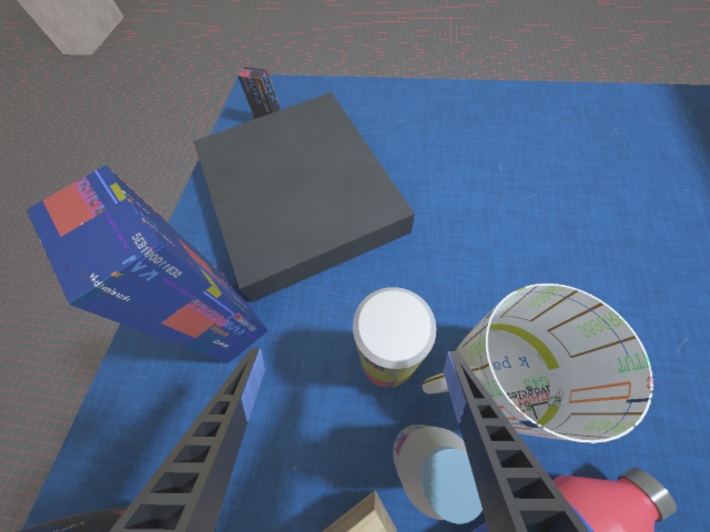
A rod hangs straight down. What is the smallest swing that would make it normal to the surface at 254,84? 89 degrees.
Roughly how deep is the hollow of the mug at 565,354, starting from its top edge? 5 in.
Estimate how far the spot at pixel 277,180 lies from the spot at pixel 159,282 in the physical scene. 9 in.
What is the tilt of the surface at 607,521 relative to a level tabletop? 22 degrees.
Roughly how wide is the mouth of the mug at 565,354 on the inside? 4 in.
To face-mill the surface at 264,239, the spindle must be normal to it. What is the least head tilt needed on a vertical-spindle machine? 0 degrees.
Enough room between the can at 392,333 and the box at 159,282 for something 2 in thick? Yes.
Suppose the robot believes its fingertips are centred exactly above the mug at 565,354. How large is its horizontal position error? 5 in.
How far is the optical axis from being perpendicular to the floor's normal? 64 degrees.
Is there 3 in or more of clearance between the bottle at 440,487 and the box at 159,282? Yes.
